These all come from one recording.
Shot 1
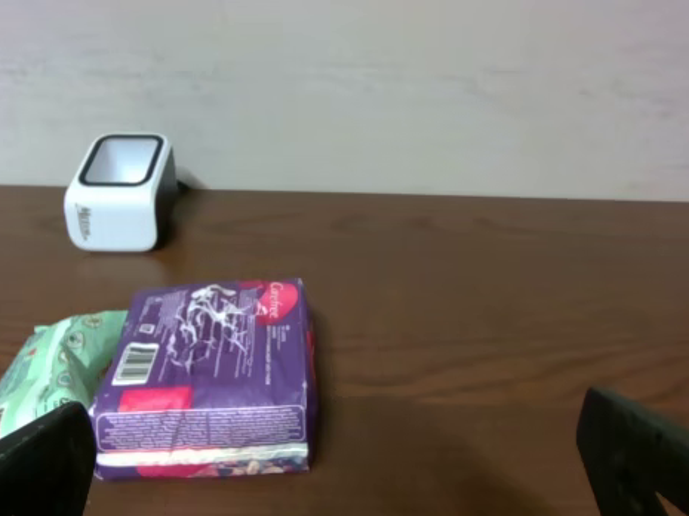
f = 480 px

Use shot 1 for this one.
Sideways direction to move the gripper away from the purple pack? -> Right.
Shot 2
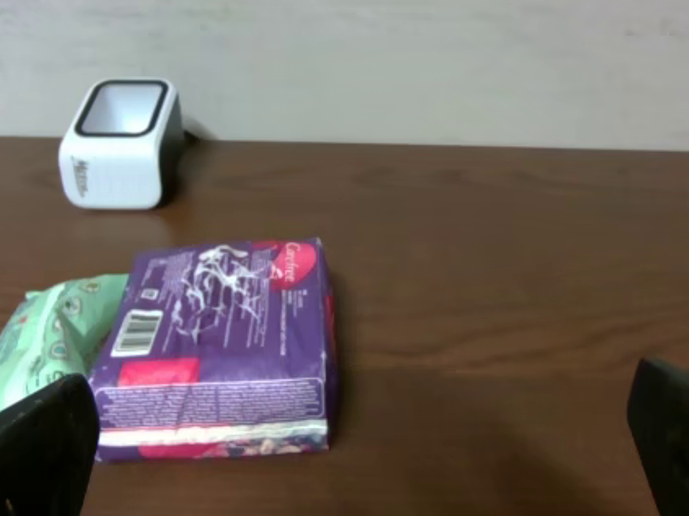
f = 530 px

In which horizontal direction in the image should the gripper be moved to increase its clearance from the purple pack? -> Right.
